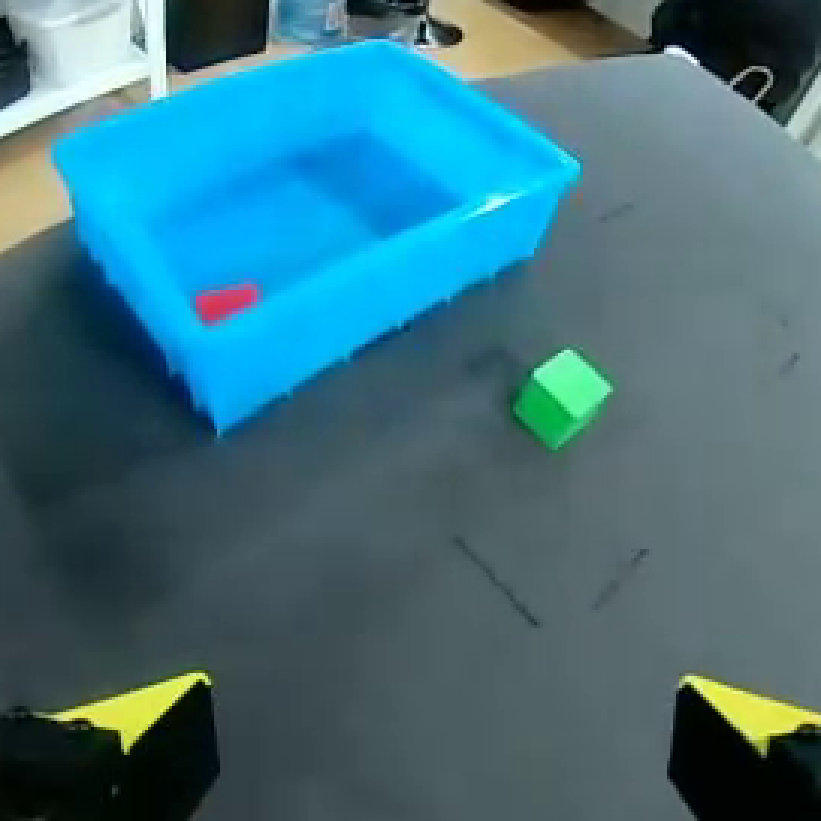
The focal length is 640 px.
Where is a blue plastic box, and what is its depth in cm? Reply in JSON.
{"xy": [348, 182], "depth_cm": 36.3}
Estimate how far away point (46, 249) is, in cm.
30.2
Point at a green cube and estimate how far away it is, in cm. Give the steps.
Position in the image: (565, 393)
Edges: (529, 430), (589, 370)
Span in the image = √((589 − 529)² + (430 − 370)²) = 85 px
Actual span ≈ 4.0 cm
Distance from the camera = focal length × actual span ÷ span in the image = 640 × 4.0 ÷ 85 = 30.1 cm
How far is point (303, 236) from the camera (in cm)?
33.2
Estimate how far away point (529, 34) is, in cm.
213.6
